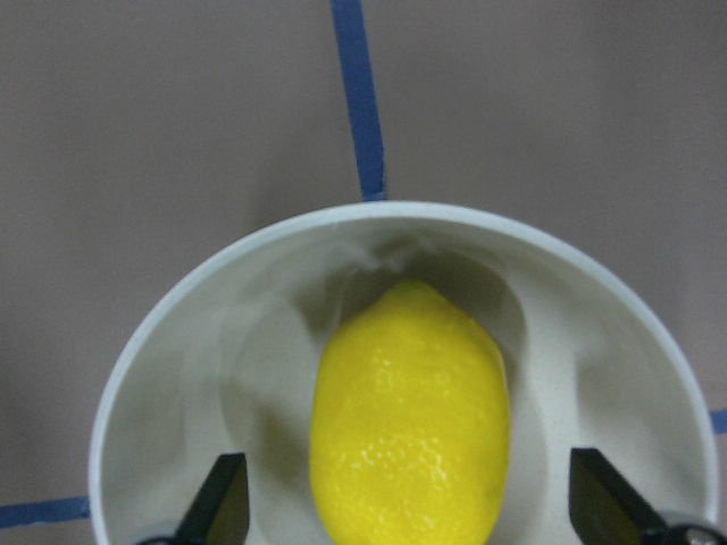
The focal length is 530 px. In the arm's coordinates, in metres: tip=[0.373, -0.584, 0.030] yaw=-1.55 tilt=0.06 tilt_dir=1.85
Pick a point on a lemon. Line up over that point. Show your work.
Lemon: at (409, 424)
Where the gripper would land: (404, 462)
Gap right in the image ~ 0.000 m
Gap up in the image ~ 0.021 m
Image right, in the arm's axes = (cos(yaw), sin(yaw)) = (cos(-1.55), sin(-1.55)) = (0.021, -1.000)
Image up, in the arm's axes = (-sin(yaw), cos(yaw)) = (1.000, 0.021)
Move = gap right * image right + gap up * image up = 0.000 * (0.021, -1.000) + 0.021 * (1.000, 0.021) = (0.021, 0.000) m
Goal = tip + move = (0.373, -0.584) + (0.021, 0.000) = (0.394, -0.584) m
Distance to move = sqrt(0.021**2 + 0.000**2) = 0.021 m
Lined up before moving (within 0.02 m)? 0.021 >= 0.02, so no
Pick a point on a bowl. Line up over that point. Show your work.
Bowl: at (172, 375)
Where the gripper would land: (404, 462)
Gap right in the image ~ -0.063 m
Gap up in the image ~ 0.033 m
Image right, in the arm's axes = (cos(yaw), sin(yaw)) = (cos(-1.55), sin(-1.55)) = (0.021, -1.000)
Image up, in the arm's axes = (-sin(yaw), cos(yaw)) = (1.000, 0.021)
Move = gap right * image right + gap up * image up = -0.063 * (0.021, -1.000) + 0.033 * (1.000, 0.021) = (0.032, 0.064) m
Goal = tip + move = (0.373, -0.584) + (0.032, 0.064) = (0.405, -0.520) m
Distance to move = sqrt(0.032**2 + 0.064**2) = 0.072 m
Lined up before moving (within 0.02 m)? 0.072 >= 0.02, so no
